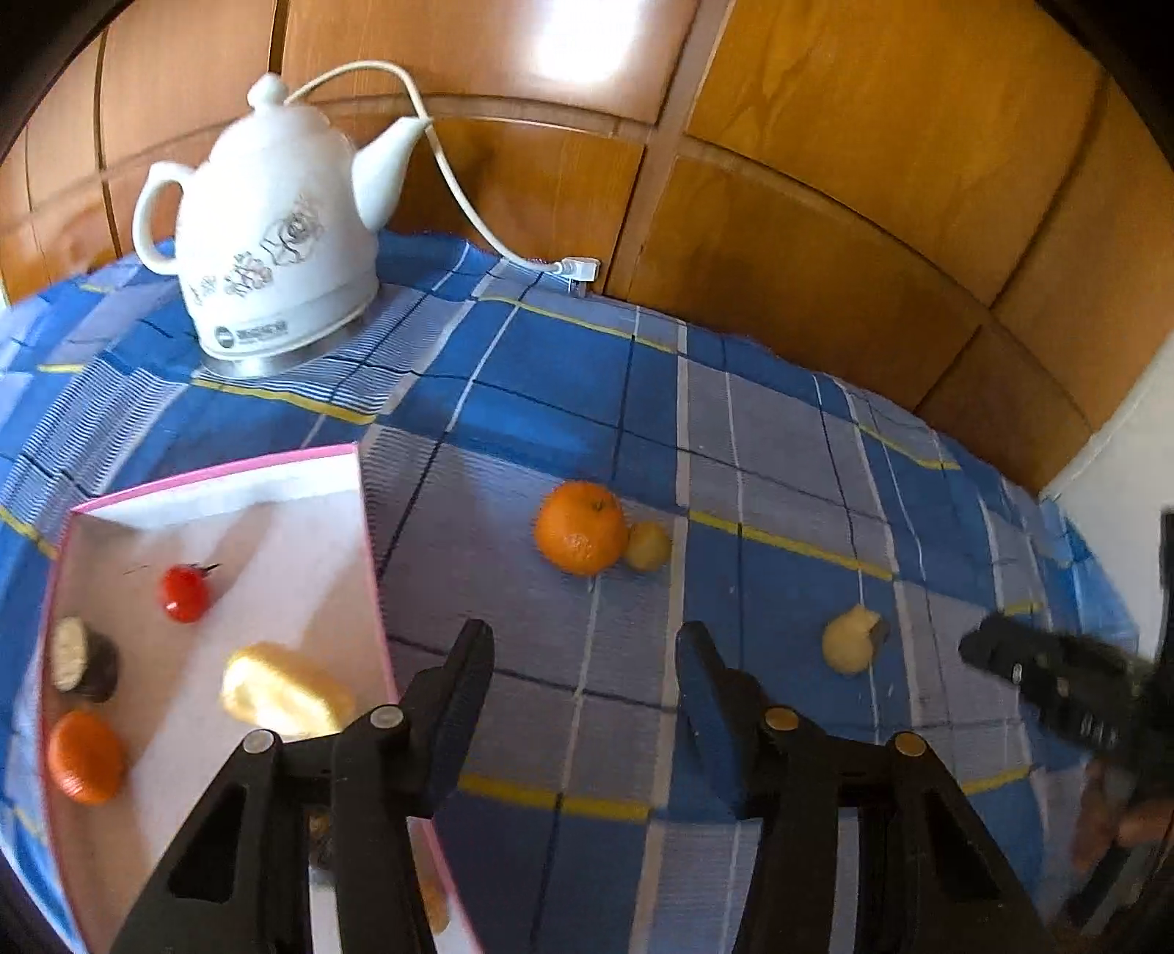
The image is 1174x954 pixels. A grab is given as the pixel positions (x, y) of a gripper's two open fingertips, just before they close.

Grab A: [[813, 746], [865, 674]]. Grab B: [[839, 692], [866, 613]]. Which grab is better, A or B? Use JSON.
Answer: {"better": "B", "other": "slips"}

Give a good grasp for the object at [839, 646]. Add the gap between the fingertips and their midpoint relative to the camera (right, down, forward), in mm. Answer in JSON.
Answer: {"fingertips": [[827, 602], [865, 686]], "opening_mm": 55, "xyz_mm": [146, 73, 213]}

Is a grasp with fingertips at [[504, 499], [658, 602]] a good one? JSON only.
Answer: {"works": true}

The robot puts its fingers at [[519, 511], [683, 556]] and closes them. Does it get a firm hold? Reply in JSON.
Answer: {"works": true}

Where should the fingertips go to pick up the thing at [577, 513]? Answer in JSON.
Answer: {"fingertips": [[546, 597], [652, 511]]}

